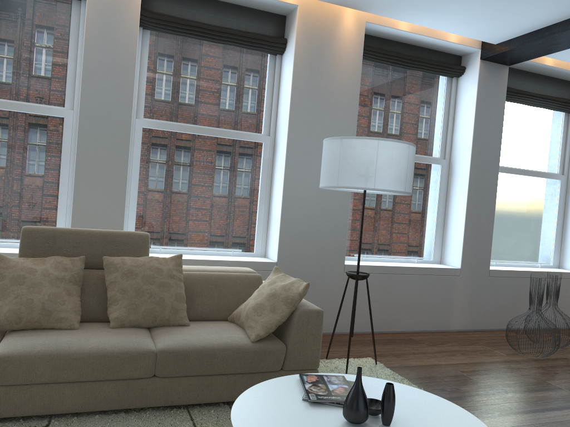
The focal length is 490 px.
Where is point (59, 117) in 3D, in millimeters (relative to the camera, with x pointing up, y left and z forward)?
(800, 1866, 4090)

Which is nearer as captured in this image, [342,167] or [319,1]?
[342,167]

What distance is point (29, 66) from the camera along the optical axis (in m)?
4.03

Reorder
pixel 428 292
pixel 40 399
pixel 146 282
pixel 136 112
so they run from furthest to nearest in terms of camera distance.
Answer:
pixel 428 292
pixel 136 112
pixel 146 282
pixel 40 399

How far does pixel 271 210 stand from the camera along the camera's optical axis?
4.72 m

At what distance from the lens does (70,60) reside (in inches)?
162

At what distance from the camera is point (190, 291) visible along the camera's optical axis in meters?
3.33

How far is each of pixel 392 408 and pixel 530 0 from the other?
11.7 feet

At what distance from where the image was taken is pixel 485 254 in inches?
211

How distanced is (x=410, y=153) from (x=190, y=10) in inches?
93.4

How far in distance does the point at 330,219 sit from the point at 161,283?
6.57 feet

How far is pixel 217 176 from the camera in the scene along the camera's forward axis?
459cm

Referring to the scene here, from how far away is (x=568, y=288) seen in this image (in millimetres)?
5839

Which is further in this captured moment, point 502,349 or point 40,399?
point 502,349

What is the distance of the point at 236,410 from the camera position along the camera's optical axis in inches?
75.6

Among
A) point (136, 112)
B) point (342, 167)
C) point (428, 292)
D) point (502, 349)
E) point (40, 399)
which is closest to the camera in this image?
point (40, 399)

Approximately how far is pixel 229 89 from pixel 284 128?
0.64 meters

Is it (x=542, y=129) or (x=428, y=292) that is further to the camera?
(x=542, y=129)

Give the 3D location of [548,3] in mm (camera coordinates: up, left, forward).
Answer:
(1691, -2120, 3971)

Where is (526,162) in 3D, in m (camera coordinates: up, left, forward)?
(0.62, -2.93, 5.99)

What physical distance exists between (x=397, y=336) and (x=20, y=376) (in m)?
3.42

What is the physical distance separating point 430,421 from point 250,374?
1.22 metres

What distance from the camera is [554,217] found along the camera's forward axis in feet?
20.2
